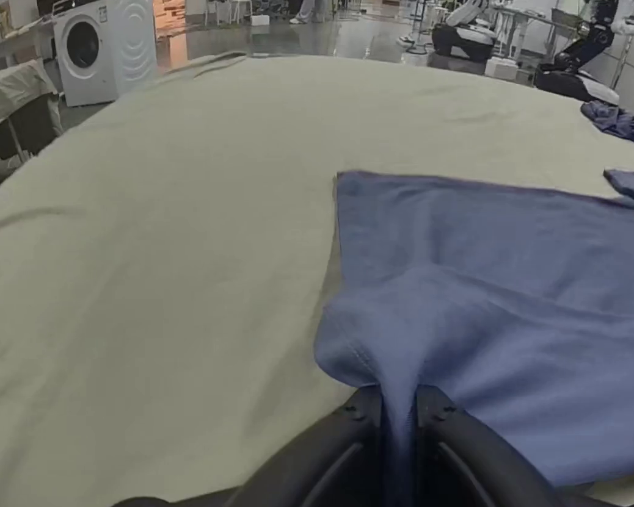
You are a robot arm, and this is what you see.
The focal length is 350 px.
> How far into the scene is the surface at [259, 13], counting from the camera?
537.0 cm.
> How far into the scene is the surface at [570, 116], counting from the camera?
66.5 cm.
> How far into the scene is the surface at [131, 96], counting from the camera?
72.0 cm.
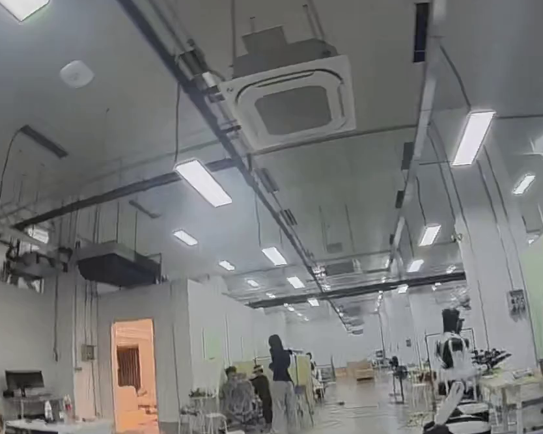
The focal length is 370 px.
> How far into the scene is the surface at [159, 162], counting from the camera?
706.8 cm.
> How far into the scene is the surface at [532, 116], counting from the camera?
624.5 cm.
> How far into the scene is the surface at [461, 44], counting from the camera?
487.0 cm.
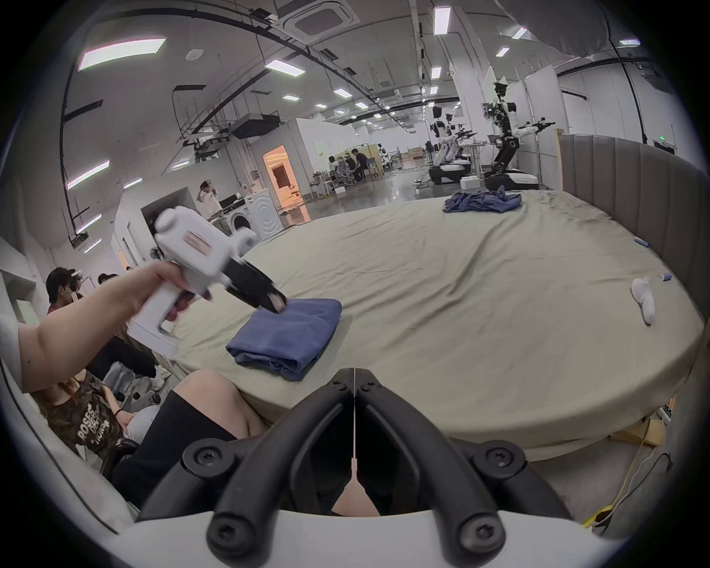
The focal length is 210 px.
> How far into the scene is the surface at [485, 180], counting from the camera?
213.4 cm.
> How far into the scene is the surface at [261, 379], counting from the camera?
33.3 cm.
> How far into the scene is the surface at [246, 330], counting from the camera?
40.6 cm.
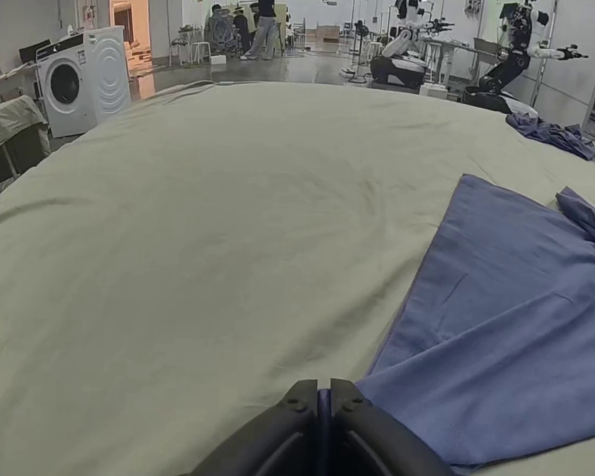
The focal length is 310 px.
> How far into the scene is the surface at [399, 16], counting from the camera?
316.8 cm.
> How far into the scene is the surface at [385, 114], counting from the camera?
67.6 cm.
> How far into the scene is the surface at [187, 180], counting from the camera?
38.5 cm.
